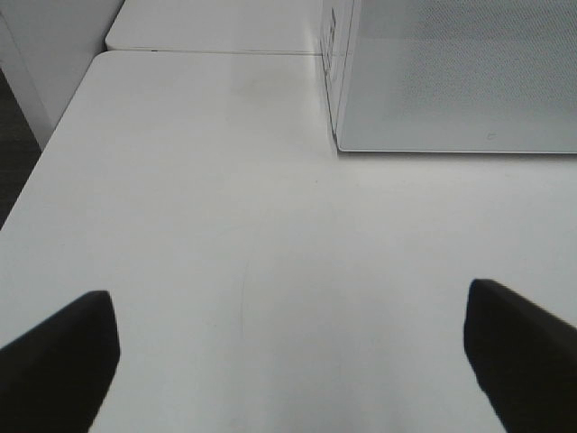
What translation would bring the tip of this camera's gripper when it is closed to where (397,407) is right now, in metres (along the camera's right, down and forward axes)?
(0.085, 0.130, 0.224)

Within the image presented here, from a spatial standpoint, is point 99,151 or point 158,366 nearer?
point 158,366

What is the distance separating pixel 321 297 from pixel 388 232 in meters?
0.11

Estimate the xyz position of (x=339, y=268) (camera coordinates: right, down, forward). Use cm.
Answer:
(5.1, 6.9, 43.1)

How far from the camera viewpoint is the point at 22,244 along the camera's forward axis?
438 millimetres

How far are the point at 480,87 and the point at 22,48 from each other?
1.594 feet

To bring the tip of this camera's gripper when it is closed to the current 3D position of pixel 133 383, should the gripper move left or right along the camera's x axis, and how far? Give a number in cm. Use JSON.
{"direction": "left", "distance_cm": 11.9}

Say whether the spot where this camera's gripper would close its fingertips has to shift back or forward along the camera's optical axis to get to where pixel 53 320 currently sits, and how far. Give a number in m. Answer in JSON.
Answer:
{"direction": "back", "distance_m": 0.021}

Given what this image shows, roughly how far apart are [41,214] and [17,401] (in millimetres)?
439

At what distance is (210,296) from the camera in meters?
0.41

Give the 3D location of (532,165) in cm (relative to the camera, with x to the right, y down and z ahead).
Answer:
(29.6, -3.8, 54.2)

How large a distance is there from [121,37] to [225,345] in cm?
55.3

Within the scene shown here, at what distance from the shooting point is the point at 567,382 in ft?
0.27

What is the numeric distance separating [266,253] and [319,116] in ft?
0.77

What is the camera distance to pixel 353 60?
43.5 centimetres

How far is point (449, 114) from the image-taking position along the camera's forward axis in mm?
491

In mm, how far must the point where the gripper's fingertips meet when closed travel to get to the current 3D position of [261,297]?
293

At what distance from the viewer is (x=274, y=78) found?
25.80 inches

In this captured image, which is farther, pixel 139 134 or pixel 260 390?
pixel 139 134

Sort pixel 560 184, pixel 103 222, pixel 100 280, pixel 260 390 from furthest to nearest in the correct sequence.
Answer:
1. pixel 560 184
2. pixel 103 222
3. pixel 100 280
4. pixel 260 390

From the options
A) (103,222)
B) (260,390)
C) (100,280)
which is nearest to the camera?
(260,390)

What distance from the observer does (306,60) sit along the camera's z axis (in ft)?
2.27

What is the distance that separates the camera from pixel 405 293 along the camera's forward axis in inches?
16.31

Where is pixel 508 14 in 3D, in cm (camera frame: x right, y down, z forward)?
(20.2, -16.6, 40.9)

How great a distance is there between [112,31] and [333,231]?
1.718ft

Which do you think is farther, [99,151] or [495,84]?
[99,151]

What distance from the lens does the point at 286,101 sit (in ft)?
2.03
